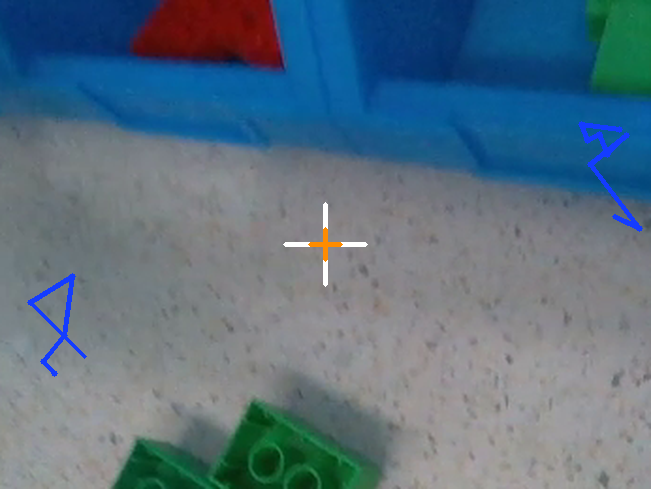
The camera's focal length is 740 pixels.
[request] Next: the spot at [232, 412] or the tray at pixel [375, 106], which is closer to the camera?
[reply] the tray at pixel [375, 106]
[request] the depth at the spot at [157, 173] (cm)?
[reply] 33.4 centimeters
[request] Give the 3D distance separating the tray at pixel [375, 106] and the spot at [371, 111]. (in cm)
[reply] 0.2 centimeters
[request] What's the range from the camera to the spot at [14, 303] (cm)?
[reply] 34.5 centimeters
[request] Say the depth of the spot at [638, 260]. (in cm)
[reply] 23.5 centimeters
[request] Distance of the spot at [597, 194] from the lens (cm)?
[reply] 24.8 centimeters
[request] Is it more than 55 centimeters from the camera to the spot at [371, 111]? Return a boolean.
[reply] false
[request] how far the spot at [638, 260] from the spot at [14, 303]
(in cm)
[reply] 27.0 centimeters
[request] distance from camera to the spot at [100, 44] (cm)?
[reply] 32.8 centimeters
